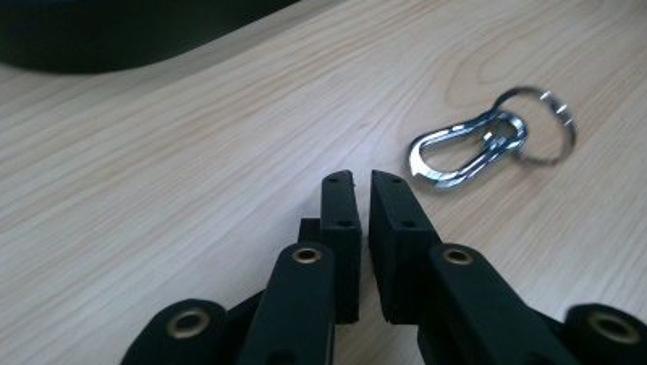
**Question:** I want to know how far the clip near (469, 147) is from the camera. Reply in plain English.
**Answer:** From where the picture was taken, the clip near (469, 147) is about 5 inches away.

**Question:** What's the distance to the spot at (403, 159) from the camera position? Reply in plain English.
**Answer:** From the look of it, the spot at (403, 159) is 5 inches from the camera.

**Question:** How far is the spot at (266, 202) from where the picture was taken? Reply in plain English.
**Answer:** Along the camera's viewing axis, the spot at (266, 202) is 5 inches out.

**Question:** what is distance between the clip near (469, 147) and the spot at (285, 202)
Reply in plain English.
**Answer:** The Euclidean distance from the clip near (469, 147) to the spot at (285, 202) measures 3 inches.

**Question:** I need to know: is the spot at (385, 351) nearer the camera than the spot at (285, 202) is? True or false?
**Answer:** True

